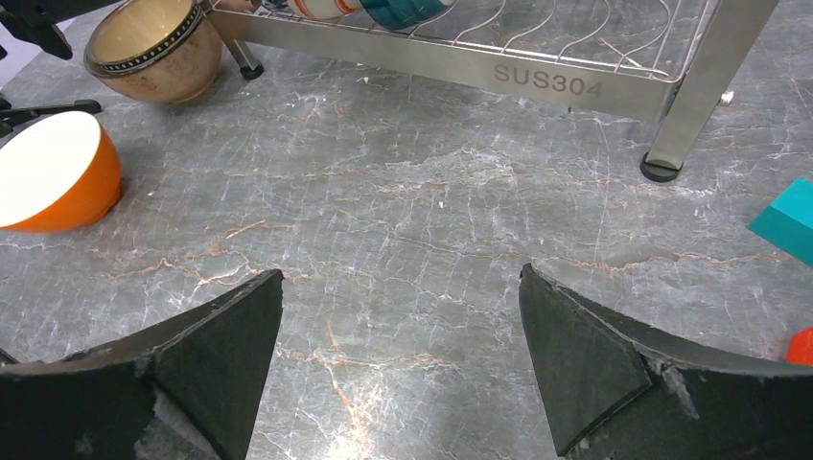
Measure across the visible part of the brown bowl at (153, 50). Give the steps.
Real span ≈ 12.3 cm
Edges: (84, 51), (220, 51)
Span in the image = 220 − 84 = 136 px
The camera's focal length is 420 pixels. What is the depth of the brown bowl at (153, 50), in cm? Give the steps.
Distance from the camera = focal length × real span ÷ span in the image = 420 × 12.3 ÷ 136 = 38.0 cm
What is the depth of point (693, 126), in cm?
22.7
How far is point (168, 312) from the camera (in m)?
0.306
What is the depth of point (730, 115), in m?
0.275
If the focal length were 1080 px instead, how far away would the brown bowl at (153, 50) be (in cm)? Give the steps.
Distance from the camera = focal length × real span ÷ span in the image = 1080 × 12.3 ÷ 136 = 97.7 cm
